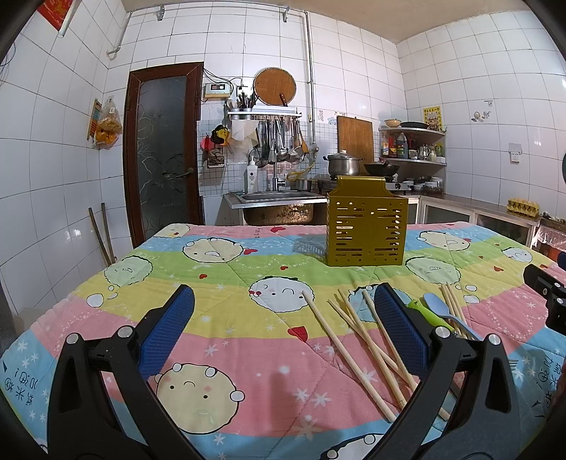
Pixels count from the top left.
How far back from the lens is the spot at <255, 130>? It's about 149.7 centimetres away.
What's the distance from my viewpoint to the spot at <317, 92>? Depth: 169.9 centimetres.
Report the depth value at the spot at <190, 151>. Estimated at 149.9 centimetres.
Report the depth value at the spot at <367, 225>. Roughly 37.1 centimetres from the viewpoint.
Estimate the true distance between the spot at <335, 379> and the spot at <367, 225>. Just about 27.4 centimetres.
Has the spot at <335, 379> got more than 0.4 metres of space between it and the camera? no
